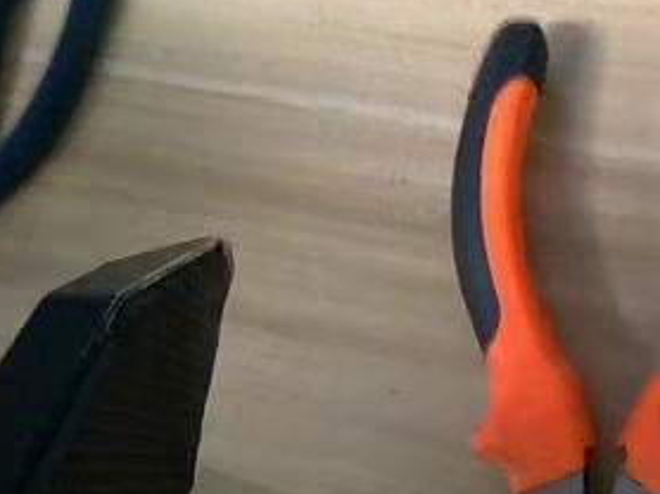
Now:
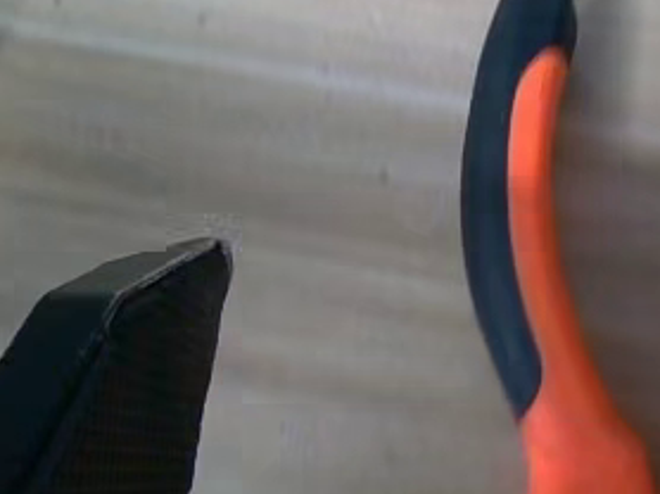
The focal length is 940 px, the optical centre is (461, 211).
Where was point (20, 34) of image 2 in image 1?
[141, 79]
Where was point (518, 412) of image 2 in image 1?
[484, 354]
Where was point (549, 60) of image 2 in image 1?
[520, 87]
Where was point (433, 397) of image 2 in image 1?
[430, 348]
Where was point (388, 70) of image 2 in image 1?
[409, 100]
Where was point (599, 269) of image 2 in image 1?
[564, 250]
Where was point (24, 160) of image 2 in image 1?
[138, 171]
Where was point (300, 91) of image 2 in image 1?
[342, 117]
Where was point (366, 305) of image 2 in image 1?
[383, 278]
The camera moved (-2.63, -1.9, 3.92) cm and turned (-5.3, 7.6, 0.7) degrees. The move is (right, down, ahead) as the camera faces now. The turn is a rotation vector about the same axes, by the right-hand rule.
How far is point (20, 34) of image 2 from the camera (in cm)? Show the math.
In image 1: (141, 79)
Lens distortion: small
Corrected for the turn = (141, 79) rotated by (5.3, -7.6, -0.7) degrees = (-15, -17)
Parallax in y = -17 − 34 = -51 px
Pixels from centre = -17 − 211 = -228 px
Depth = (focal length × move down − pixels from centre × move ahead) / parallax = (940 × (-1.9) − (-228) × 3.92) / (-51) = (-1786 − (-893.76)) / (-51) = -892.24 / (-51) = 17.5 cm
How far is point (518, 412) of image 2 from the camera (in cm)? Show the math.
In image 1: (484, 354)
Lens distortion: small
Corrected for the turn = (484, 354) rotated by (5.3, -7.6, -0.7) degrees = (360, 267)
Parallax in x = 360 − 518 = -158 px
Pixels from centre = 360 − 461 = -101 px
Depth = (focal length × move right − pixels from centre × move ahead) / parallax = (940 × (-2.63) − (-101) × 3.92) / (-158) = (-2472.2 − (-395.92)) / (-158) = -2076.28 / (-158) = 13.1 cm
